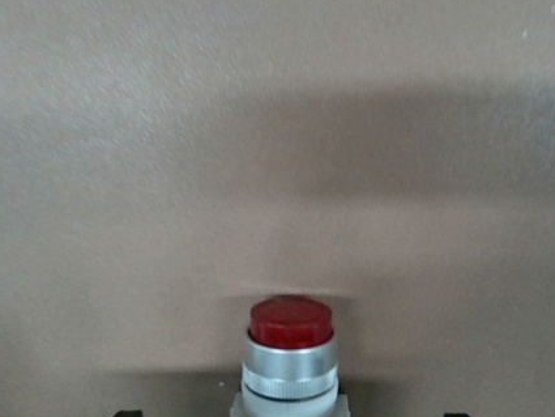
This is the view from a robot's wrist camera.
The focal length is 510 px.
From the camera's viewpoint, the closer of the red button at (290, 322) and point (414, 388) is the red button at (290, 322).
The straight-line distance between the red button at (290, 322) and point (414, 388) is 56 millimetres.
Along the camera's viewing axis, point (285, 54) is 144 millimetres out.
The z-distance from the camera to point (331, 382) is 139 millimetres.
